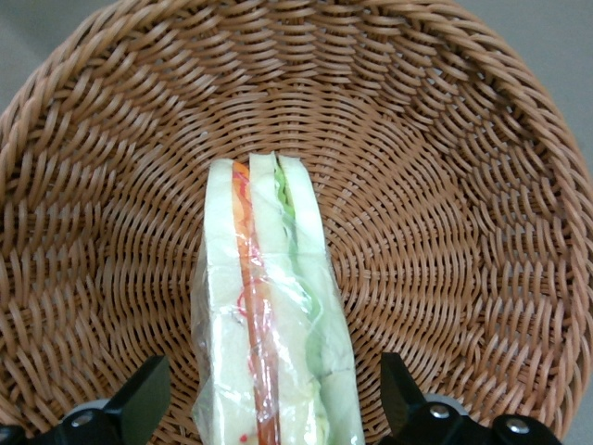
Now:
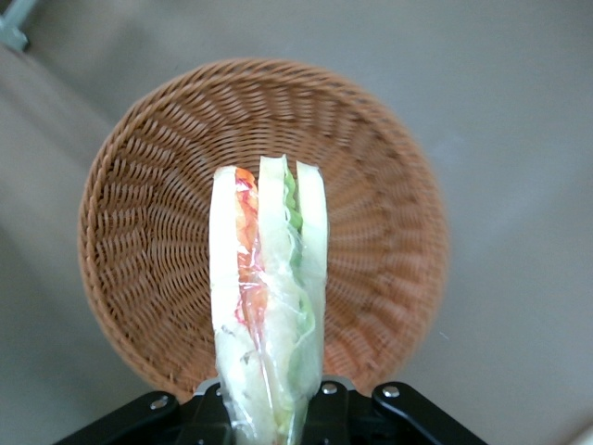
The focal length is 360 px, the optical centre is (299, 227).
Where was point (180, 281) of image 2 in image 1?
[147, 331]
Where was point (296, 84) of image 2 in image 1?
[377, 11]
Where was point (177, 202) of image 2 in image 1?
[155, 199]
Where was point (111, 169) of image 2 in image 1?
[41, 126]
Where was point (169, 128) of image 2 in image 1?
[153, 71]
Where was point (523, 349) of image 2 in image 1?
out of view
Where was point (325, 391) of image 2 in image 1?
on the gripper
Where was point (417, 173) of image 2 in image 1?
[567, 168]
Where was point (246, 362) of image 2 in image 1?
moved
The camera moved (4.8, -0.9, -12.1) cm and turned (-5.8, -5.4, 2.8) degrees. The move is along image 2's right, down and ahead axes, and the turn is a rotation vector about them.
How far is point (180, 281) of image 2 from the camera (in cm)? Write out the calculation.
Match in image 1: (147, 331)
Lens distortion: small
Corrected for the turn = (147, 331) rotated by (5.8, 5.4, -2.8) degrees = (193, 296)
Disparity in y = 296 - 281 = 15 px
Pixels from centre = 296 - 227 = 69 px
Depth = (focal length * move down - pixels from centre * move ahead) / disparity = (360 * (-0.9) - 69 * (-12.1)) / 15 = (-324 - (-834.9)) / 15 = 510.9 / 15 = 34.1 cm
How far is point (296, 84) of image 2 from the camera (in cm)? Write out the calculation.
Match in image 1: (377, 11)
Lens distortion: small
Corrected for the turn = (377, 11) rotated by (5.8, 5.4, -2.8) degrees = (408, -53)
Disparity in y = -53 - 84 = -137 px
Pixels from centre = -53 - 227 = -280 px
Depth = (focal length * move down - pixels from centre * move ahead) / disparity = (360 * (-0.9) - (-280) * (-12.1)) / (-137) = (-324 - 3388) / (-137) = -3712 / (-137) = 27.1 cm
